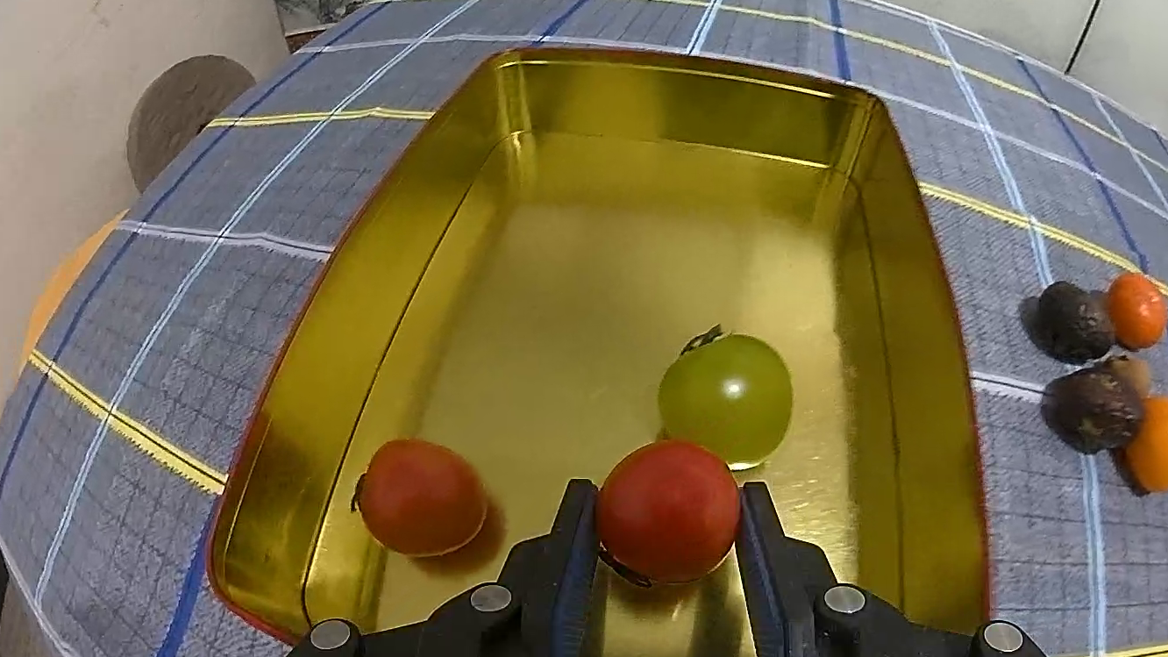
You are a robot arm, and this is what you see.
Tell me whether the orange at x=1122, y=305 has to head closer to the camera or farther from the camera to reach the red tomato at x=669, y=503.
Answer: closer
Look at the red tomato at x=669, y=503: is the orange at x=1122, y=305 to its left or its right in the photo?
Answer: right
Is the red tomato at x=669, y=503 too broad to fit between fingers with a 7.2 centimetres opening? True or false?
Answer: false
